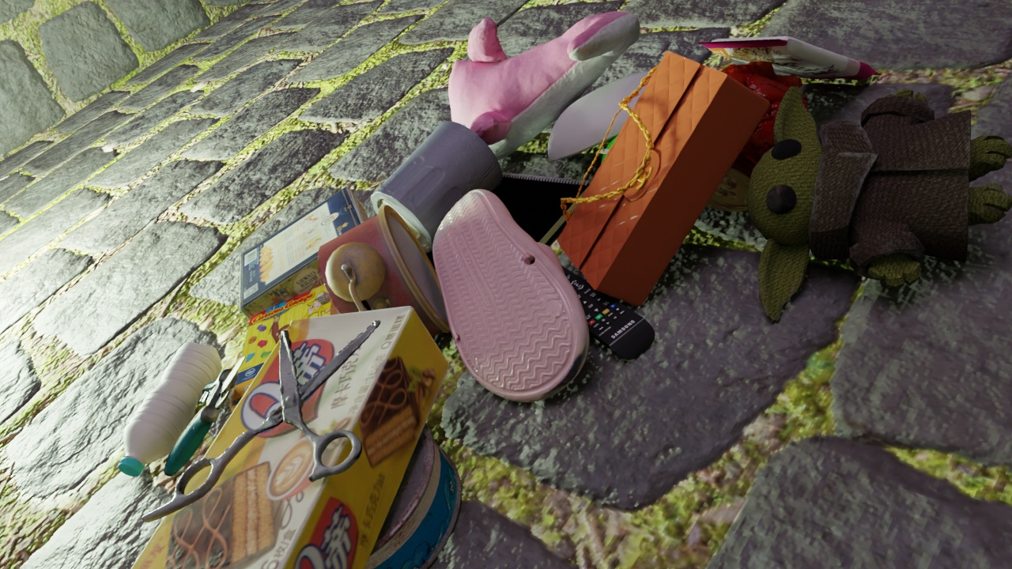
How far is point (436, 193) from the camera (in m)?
0.681
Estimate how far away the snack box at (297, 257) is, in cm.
76.5
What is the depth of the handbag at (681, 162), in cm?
55.5
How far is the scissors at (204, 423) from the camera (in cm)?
60.1
